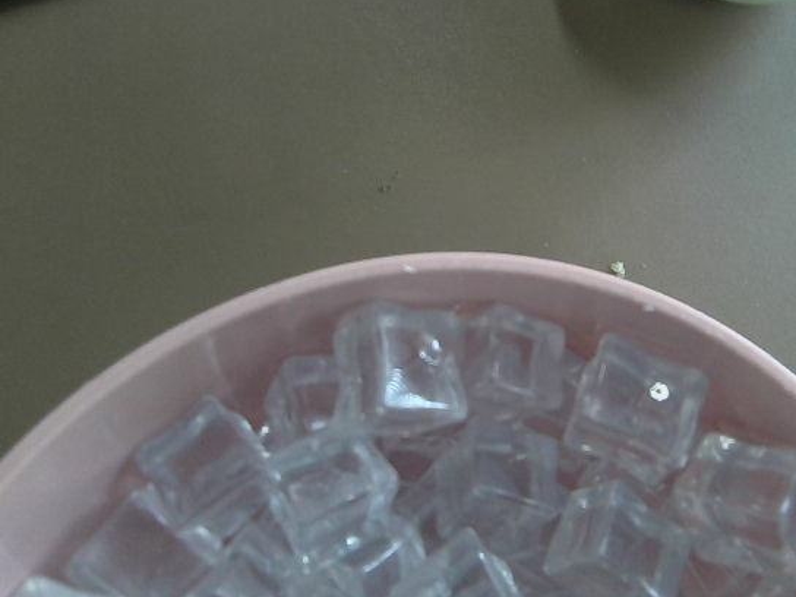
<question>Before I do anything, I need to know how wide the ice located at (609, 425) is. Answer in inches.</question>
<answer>roughly 1.2 inches</answer>
